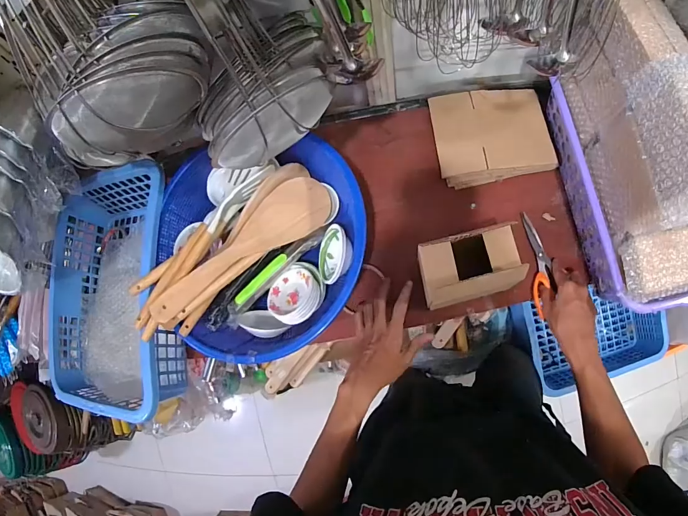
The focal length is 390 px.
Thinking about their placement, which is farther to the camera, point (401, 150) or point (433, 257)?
point (401, 150)

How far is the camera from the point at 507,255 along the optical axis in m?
0.474

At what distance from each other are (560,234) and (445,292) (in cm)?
27.2

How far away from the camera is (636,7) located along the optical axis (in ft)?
0.930

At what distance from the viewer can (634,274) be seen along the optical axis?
39.0 cm

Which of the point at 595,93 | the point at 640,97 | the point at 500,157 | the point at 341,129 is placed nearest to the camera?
the point at 640,97

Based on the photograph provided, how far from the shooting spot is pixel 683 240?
0.379 meters

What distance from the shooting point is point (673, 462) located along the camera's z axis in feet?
3.103

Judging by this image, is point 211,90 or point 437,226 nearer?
point 211,90

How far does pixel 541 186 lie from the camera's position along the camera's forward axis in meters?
0.601

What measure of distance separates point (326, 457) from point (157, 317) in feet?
0.934

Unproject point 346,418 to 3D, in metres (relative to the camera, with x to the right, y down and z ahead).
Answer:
(-0.004, 0.211, 0.479)

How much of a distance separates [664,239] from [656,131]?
0.583 ft

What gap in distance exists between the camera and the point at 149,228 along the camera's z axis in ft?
1.777

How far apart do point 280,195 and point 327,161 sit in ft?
0.319

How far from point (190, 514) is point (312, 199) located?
1.730 m

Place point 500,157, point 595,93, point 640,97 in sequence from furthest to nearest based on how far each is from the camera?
point 500,157, point 595,93, point 640,97

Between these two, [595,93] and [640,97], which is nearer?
[640,97]

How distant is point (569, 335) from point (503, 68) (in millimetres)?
515

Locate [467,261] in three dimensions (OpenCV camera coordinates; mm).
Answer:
(161, 5, 485)

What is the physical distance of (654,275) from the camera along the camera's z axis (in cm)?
38.5

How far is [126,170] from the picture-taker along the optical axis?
1.893 ft

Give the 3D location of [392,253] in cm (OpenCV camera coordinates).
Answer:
(8.0, -0.8, 63.3)
